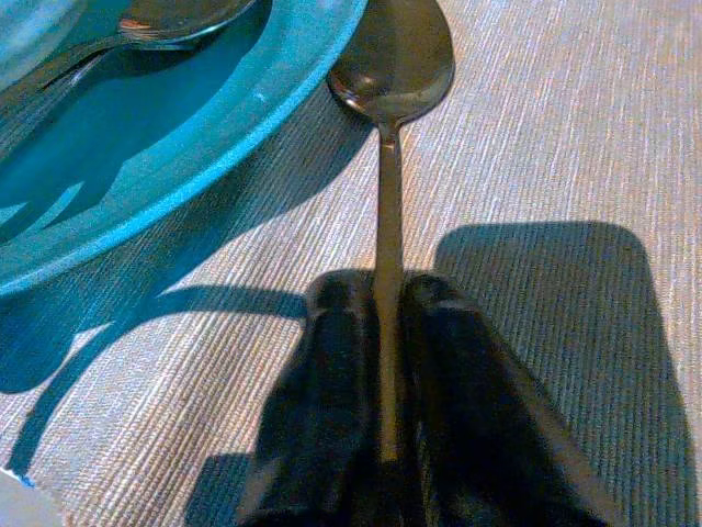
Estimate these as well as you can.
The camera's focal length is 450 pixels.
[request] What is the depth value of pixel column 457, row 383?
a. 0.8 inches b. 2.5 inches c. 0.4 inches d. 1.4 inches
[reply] b
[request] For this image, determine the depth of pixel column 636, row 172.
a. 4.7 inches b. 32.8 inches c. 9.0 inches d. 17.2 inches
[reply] a
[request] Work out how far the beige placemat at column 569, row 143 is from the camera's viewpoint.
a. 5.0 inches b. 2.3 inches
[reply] a
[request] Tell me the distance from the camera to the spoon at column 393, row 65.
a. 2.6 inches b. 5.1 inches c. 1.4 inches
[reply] b
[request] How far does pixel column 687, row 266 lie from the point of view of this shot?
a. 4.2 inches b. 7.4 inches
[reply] a
